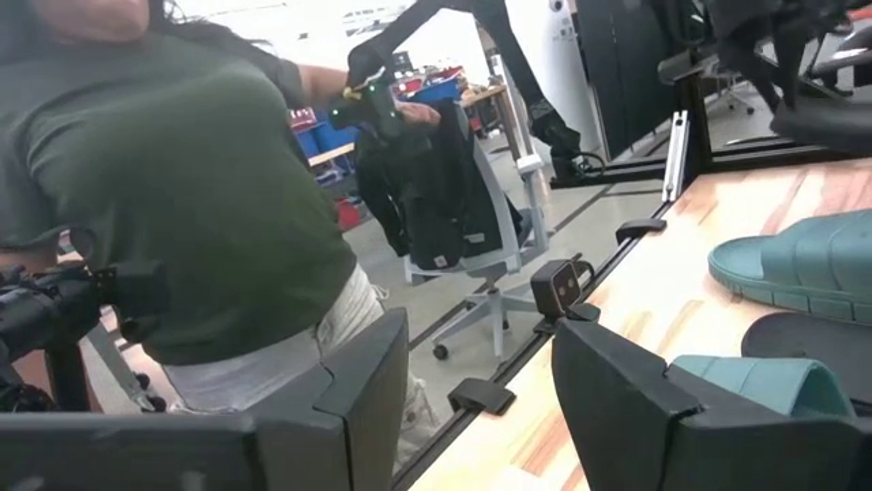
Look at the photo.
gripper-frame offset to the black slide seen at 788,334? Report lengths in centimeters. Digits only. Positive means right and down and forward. +26.2, +12.6, +19.7
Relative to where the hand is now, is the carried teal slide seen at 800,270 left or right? right
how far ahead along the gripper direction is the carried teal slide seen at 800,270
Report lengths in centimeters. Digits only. 22.1
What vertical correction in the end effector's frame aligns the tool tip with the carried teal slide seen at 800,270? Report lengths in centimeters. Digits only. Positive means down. +8.2
